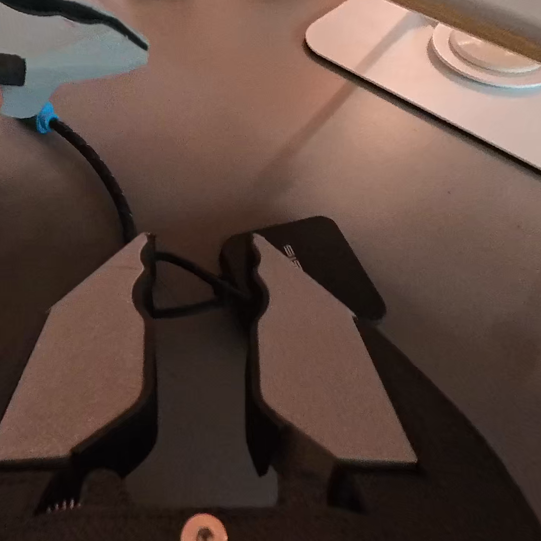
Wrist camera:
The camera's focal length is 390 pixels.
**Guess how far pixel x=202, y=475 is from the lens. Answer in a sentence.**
Pixel x=202, y=475 has a depth from the camera of 14.8 cm.

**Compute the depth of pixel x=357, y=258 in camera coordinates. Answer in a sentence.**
Seen from the camera, pixel x=357, y=258 lies at a depth of 19.3 cm.

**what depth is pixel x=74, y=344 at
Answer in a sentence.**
Seen from the camera, pixel x=74, y=344 lies at a depth of 7.8 cm.

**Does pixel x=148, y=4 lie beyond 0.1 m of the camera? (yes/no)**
yes

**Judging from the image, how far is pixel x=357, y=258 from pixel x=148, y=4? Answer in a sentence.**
Pixel x=357, y=258 and pixel x=148, y=4 sit about 28.3 cm from each other.

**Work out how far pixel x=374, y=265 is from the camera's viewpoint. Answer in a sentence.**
Pixel x=374, y=265 is at a depth of 20.8 cm.

